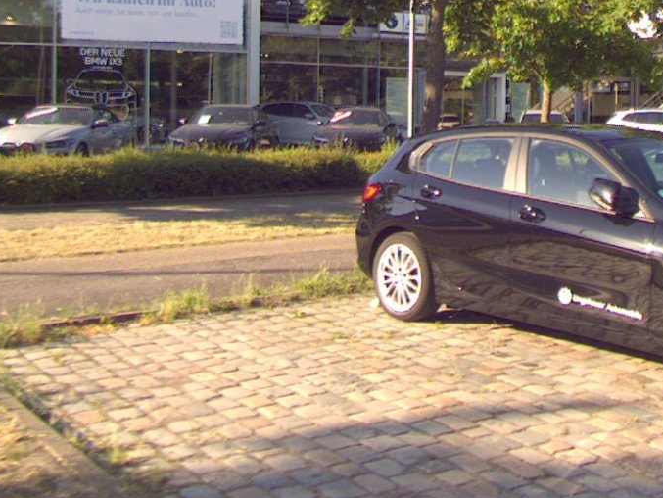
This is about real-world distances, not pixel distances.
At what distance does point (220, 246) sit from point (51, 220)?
2959 millimetres

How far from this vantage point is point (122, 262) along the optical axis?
9.06 metres

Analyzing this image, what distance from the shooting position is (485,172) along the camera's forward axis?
7348 mm

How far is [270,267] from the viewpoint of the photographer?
8.83 m

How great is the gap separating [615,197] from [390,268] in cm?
211

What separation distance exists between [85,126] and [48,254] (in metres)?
10.6

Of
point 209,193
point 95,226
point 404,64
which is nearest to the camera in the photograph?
point 95,226

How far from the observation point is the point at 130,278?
8.25 m

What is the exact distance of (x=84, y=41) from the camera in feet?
97.7

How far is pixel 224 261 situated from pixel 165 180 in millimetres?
6028

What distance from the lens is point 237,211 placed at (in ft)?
42.8

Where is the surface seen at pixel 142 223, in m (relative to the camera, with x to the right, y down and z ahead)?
(-2.22, -0.32, 11.76)

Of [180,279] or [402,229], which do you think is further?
[180,279]

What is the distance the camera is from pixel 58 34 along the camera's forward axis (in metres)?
29.6

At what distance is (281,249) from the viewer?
9.83 metres

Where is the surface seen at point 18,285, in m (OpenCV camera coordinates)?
(-2.44, 0.26, 7.90)

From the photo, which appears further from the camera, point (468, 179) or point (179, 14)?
point (179, 14)

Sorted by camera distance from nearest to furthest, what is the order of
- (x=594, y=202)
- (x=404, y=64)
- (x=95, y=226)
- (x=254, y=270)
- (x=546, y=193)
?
(x=594, y=202), (x=546, y=193), (x=254, y=270), (x=95, y=226), (x=404, y=64)

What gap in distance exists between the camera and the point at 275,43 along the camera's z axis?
124 feet

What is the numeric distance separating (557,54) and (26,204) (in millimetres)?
12328

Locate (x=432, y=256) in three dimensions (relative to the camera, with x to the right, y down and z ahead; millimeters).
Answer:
(732, 50, 7030)

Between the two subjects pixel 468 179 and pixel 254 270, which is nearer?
pixel 468 179

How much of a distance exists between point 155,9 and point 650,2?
1806cm
